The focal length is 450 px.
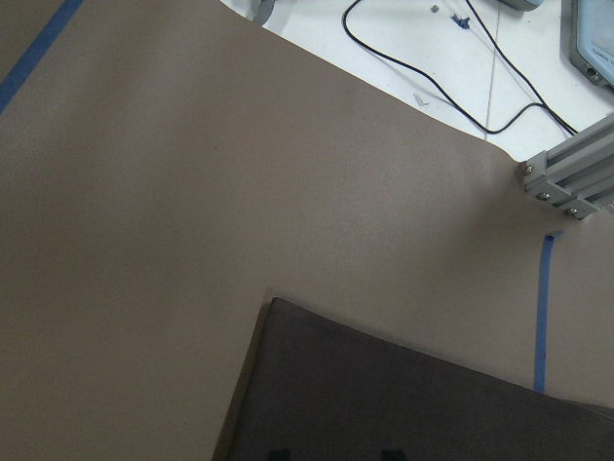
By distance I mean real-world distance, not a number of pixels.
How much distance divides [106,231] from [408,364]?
0.204 metres

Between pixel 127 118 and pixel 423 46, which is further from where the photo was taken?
pixel 423 46

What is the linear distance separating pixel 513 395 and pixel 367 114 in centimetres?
23.2

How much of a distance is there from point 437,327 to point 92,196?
23.7cm

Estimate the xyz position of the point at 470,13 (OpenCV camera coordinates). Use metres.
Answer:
(0.227, -0.303, 0.632)

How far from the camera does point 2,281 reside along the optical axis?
0.746 ft

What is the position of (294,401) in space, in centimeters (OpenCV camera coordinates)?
(-0.7, 9.9, 26.2)

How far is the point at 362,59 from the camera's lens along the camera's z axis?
0.524 meters

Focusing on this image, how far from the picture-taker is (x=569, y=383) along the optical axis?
34.4 centimetres

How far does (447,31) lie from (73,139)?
511 millimetres

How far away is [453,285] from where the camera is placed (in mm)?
333

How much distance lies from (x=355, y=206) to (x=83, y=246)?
0.577 feet

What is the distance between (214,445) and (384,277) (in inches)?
5.92

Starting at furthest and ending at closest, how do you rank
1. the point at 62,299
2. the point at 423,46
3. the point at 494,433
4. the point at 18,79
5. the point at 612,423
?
1. the point at 423,46
2. the point at 612,423
3. the point at 494,433
4. the point at 18,79
5. the point at 62,299

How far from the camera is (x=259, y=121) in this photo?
31.6 centimetres

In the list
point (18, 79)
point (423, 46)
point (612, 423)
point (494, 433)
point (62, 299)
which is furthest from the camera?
point (423, 46)

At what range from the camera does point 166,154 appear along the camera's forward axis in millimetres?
282

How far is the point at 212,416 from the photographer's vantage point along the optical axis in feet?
0.798

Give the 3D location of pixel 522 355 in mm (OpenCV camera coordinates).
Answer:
(160, 93, 336)

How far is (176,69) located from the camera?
0.999ft

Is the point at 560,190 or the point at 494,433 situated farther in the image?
the point at 560,190

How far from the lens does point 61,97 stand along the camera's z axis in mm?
269

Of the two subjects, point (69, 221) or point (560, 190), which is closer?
point (69, 221)
